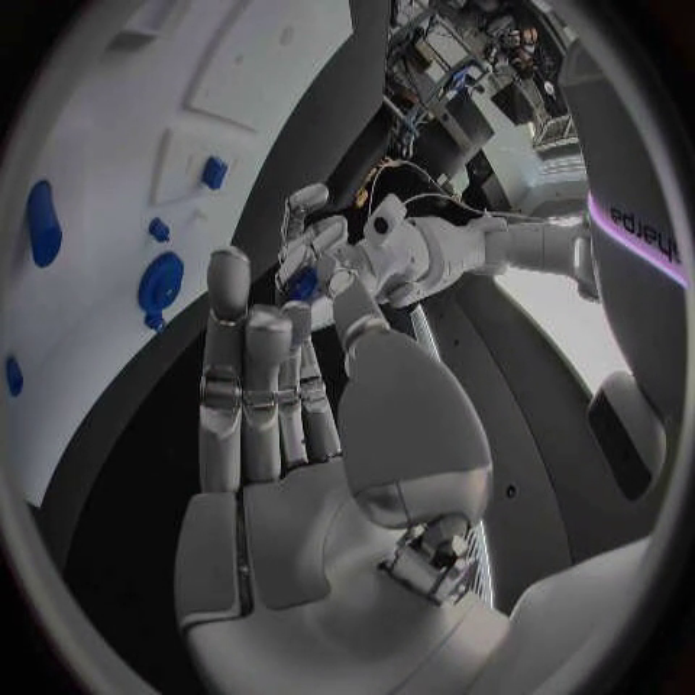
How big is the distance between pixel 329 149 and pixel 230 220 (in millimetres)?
339

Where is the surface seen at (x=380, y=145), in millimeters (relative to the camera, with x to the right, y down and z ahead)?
(274, -1169, 1108)

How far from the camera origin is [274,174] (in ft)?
0.900

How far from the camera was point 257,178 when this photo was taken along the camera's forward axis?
236 millimetres

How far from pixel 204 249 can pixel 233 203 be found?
0.216 ft

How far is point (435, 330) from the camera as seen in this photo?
270.5 centimetres

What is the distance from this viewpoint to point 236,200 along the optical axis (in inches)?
8.83

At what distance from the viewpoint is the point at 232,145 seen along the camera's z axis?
0.465 ft

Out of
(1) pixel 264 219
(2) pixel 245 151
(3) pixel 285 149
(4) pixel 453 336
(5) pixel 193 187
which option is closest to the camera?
(5) pixel 193 187

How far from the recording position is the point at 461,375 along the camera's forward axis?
2.056 m

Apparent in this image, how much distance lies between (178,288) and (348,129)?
0.526 m

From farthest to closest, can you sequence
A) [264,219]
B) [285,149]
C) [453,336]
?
[453,336], [264,219], [285,149]

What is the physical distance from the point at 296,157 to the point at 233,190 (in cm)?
16.5

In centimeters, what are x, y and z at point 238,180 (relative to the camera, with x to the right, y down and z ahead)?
(-13.4, -17.3, 19.6)

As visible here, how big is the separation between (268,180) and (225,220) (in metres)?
0.102

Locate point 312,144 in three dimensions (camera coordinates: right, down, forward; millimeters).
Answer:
(-61, -330, 311)

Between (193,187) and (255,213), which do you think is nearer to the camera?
(193,187)

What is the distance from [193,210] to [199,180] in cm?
3.4

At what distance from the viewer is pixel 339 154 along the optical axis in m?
0.510

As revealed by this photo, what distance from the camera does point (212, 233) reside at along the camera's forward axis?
8.48 inches

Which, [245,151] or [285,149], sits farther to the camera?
[285,149]

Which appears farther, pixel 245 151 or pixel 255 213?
pixel 255 213

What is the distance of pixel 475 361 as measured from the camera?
1.928m
